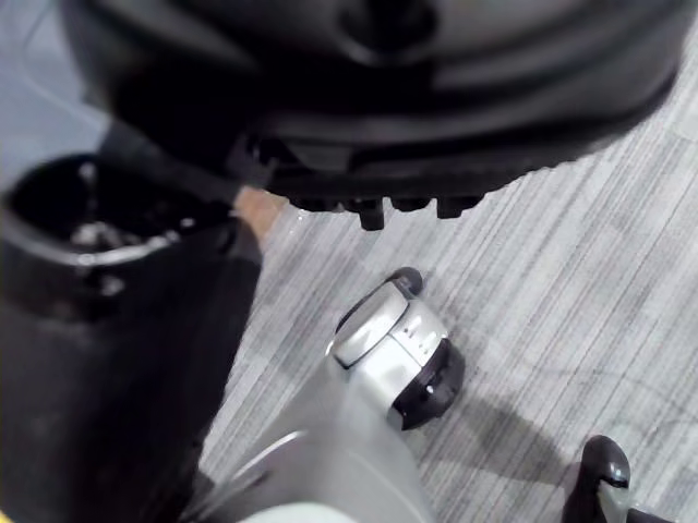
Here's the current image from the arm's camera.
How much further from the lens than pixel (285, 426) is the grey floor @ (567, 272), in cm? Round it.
42 centimeters
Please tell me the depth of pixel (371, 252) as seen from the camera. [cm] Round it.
65 centimeters
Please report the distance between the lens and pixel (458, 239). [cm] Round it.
62 centimeters
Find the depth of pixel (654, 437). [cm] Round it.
54 centimeters
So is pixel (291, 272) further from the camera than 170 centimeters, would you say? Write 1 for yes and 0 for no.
0
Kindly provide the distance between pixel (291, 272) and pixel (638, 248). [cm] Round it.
63 centimeters
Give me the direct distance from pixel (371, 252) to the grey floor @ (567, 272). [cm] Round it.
35 centimeters
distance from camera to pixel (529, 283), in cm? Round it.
59 centimeters
